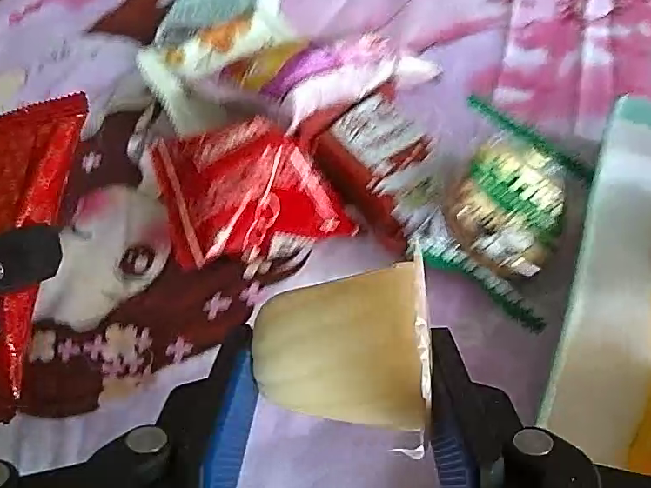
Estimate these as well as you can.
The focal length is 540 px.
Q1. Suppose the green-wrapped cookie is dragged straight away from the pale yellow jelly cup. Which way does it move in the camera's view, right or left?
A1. right

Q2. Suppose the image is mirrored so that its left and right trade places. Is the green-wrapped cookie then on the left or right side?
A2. left

